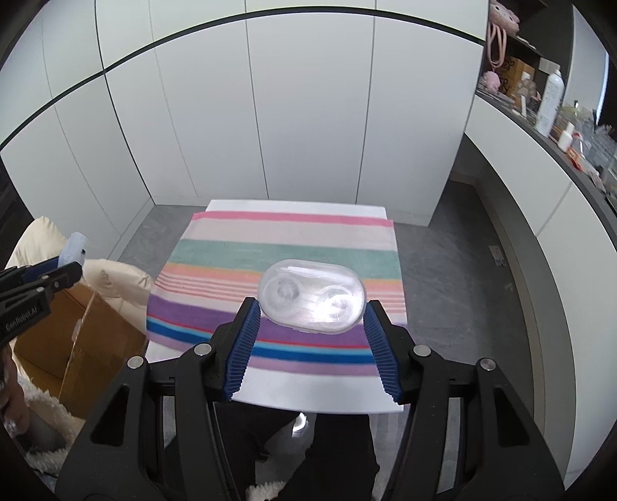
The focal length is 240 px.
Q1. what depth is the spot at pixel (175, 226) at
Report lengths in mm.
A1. 1304 millimetres

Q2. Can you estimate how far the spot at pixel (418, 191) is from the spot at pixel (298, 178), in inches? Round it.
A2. 24 inches

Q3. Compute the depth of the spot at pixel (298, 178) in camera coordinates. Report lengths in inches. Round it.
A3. 46 inches

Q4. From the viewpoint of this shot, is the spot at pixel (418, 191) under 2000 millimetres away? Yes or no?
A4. yes

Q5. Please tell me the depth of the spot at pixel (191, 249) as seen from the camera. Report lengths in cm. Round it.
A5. 59 centimetres

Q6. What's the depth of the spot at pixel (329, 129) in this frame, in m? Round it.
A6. 0.93 metres

